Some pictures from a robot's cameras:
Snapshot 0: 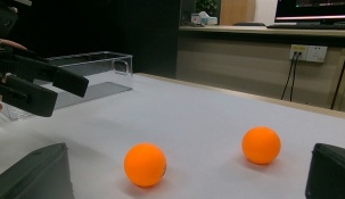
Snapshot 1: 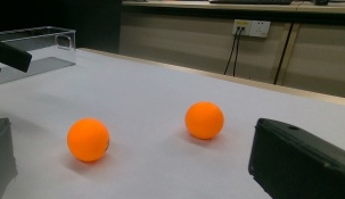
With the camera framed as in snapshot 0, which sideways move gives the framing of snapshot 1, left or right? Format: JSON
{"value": "right"}
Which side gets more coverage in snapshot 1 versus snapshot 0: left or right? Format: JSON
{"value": "right"}
